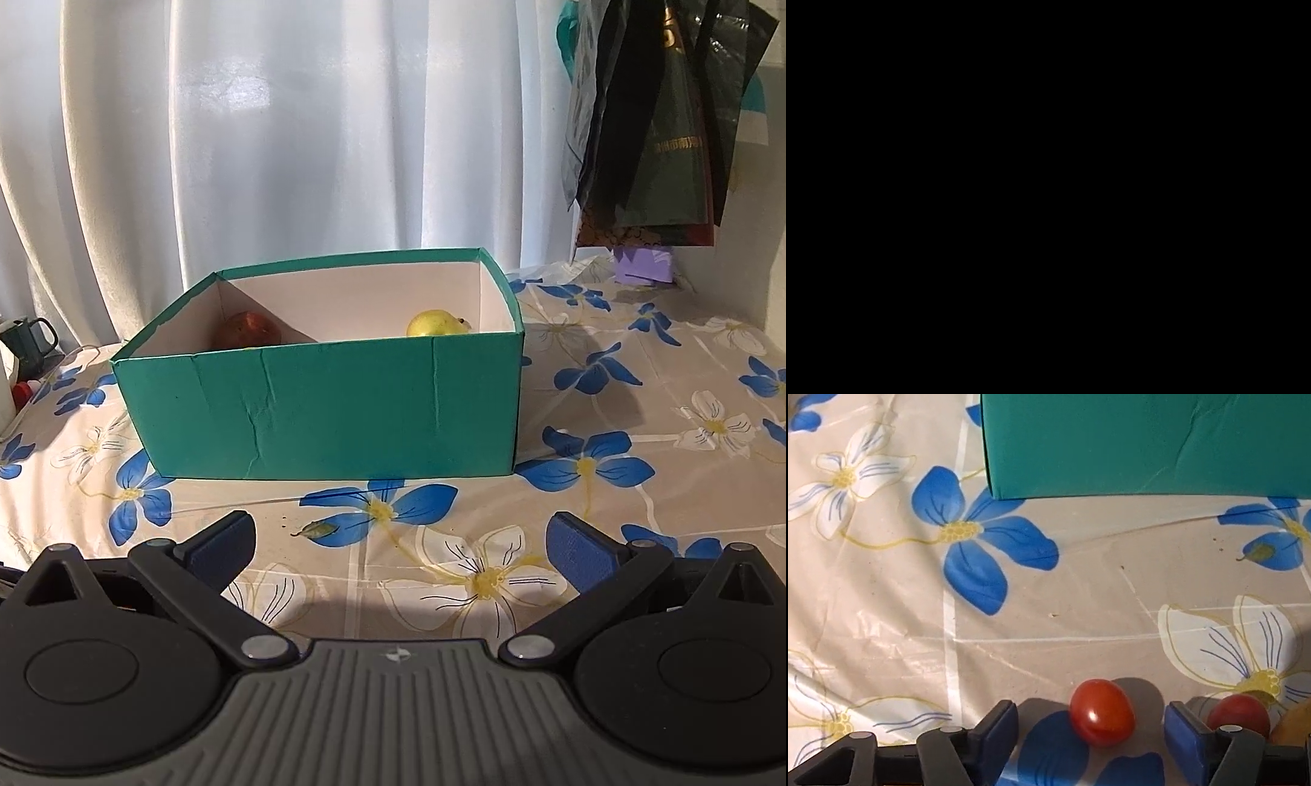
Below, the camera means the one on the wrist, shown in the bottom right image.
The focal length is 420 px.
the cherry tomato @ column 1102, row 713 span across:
2.4 centimetres.
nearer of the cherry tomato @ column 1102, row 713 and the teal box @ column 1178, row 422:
The cherry tomato.
